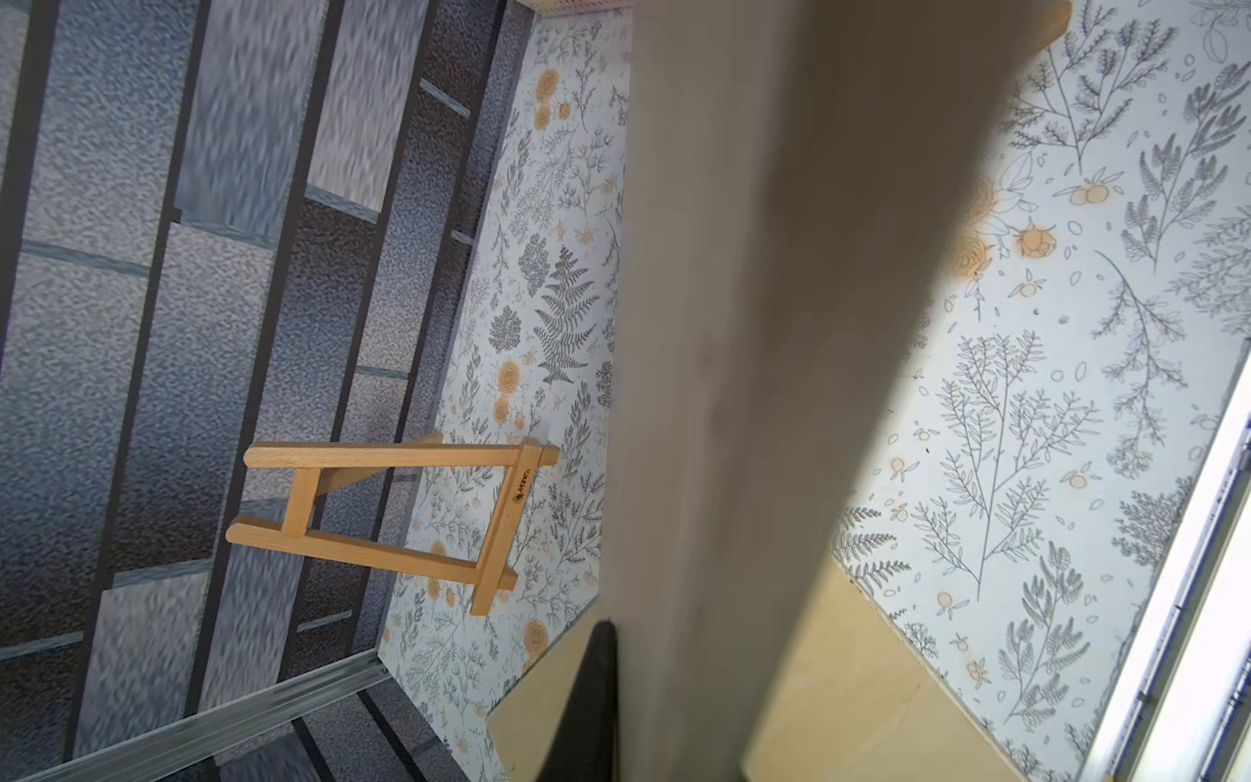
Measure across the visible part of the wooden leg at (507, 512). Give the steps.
Physical size ≈ 19.3 cm
Edge pixels: (474, 615), (532, 439)
Size in pixels = √((532 − 474)² + (615 − 439)²) = 185 px
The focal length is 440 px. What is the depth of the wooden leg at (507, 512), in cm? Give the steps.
Depth = focal length × physical size / size in pixels = 440 × 19.3 / 185 = 45.9 cm
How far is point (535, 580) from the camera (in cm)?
51.2
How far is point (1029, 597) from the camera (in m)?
0.279
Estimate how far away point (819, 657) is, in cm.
33.4
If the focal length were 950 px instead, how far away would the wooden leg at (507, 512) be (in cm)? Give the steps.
Depth = focal length × physical size / size in pixels = 950 × 19.3 / 185 = 99.1 cm
